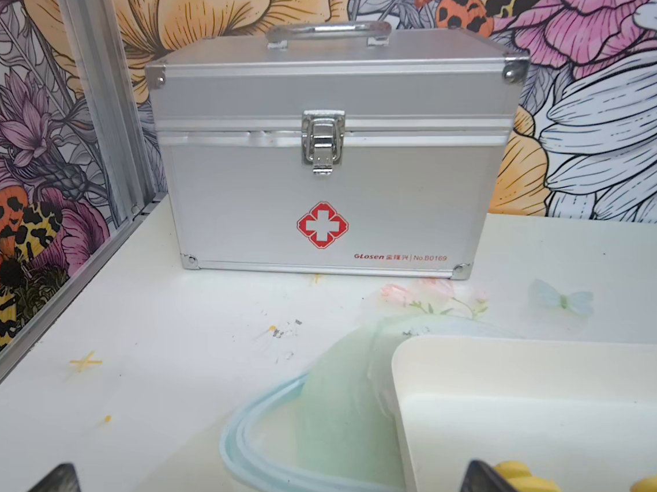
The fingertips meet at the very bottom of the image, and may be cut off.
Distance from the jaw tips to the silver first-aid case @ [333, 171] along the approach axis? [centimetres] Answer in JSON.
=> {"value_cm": 22.2}
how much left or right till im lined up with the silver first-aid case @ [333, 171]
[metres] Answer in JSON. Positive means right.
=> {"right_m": 0.042}
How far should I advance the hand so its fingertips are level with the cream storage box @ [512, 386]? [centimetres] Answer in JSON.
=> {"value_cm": 11.8}
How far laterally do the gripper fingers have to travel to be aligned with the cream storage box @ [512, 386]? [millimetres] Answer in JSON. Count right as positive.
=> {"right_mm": 145}
